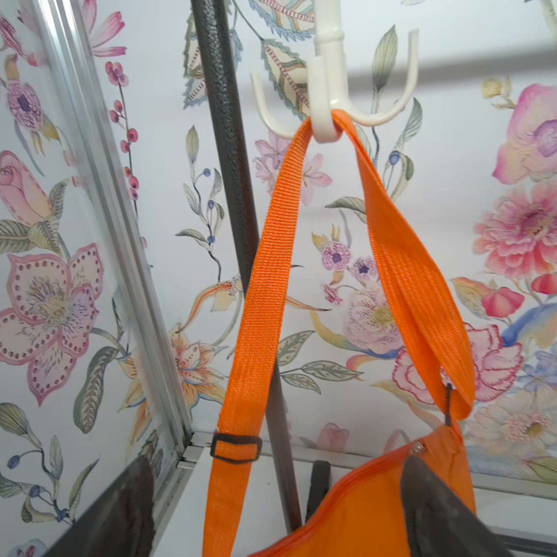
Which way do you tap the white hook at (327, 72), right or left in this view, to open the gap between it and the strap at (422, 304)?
left
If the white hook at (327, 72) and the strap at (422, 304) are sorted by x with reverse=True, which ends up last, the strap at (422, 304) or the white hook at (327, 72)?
the white hook
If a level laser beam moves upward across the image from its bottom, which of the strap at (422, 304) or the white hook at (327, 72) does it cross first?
the strap
